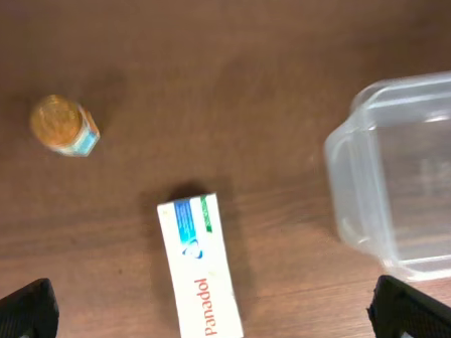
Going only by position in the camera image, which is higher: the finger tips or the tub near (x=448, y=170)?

The tub near (x=448, y=170) is higher in the camera image.

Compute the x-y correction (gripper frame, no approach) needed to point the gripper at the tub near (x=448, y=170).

To line the gripper up with the tub near (x=448, y=170) in its own frame, it should move 22.4 cm to the right and 5.8 cm down.

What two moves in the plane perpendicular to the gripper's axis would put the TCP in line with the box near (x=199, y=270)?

Move the gripper 1.4 cm to the left and 11.3 cm down.

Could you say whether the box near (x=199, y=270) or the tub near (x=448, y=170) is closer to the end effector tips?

My pick is the box.

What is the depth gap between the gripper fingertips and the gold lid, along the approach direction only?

Something like 17.8 cm.

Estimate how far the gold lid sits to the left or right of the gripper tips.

Roughly 12.2 cm to the left.

